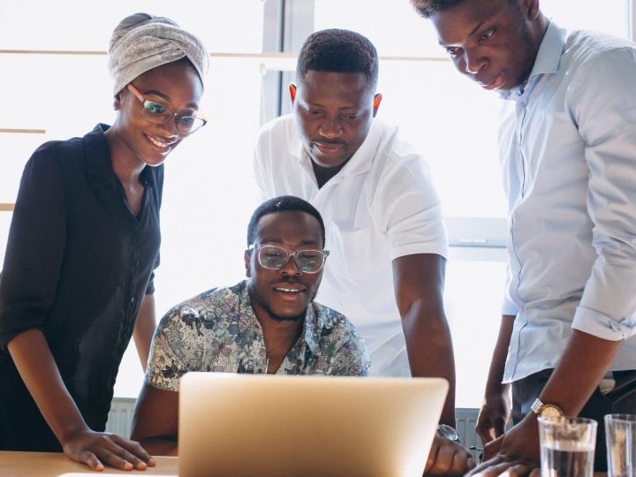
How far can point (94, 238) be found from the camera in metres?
1.72

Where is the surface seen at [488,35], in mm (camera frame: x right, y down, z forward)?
(340, -404, 1552)

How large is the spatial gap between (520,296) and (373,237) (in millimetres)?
526

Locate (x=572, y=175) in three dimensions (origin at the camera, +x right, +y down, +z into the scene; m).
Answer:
(0.49, -0.12, 1.49)

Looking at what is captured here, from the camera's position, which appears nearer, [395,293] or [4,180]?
[395,293]

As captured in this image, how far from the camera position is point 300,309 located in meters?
1.85

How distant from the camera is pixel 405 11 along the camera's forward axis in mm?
3141

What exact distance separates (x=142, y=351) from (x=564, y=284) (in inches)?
45.4

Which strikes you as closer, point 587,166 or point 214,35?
point 587,166

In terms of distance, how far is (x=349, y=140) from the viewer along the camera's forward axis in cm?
191

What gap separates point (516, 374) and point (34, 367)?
966 millimetres

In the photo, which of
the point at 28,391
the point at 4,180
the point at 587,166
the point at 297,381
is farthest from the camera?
the point at 4,180

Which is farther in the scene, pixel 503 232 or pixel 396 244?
pixel 503 232

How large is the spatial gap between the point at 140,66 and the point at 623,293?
1129mm

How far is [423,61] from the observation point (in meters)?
2.71

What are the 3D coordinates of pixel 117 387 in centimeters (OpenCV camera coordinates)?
(-78, 58, 305)

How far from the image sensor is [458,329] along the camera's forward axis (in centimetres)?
308

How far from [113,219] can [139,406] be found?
0.42 metres

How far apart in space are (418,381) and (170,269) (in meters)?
2.20

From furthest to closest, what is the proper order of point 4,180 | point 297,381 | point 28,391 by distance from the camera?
1. point 4,180
2. point 28,391
3. point 297,381

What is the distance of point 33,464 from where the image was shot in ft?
4.33

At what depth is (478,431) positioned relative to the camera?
178 cm

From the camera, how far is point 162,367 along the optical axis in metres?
1.71
